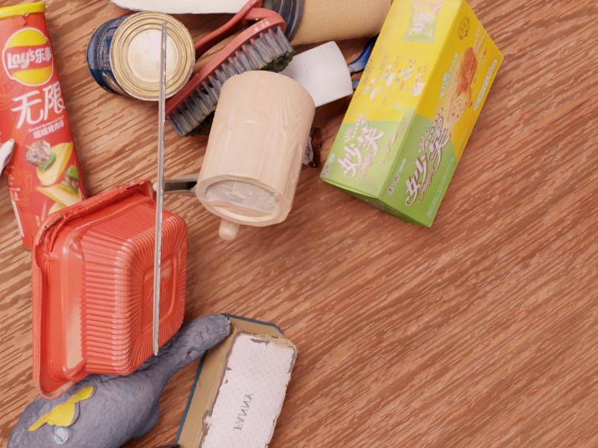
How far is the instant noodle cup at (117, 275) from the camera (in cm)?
60.6
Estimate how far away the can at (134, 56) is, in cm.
61.1
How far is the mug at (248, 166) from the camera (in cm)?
58.6
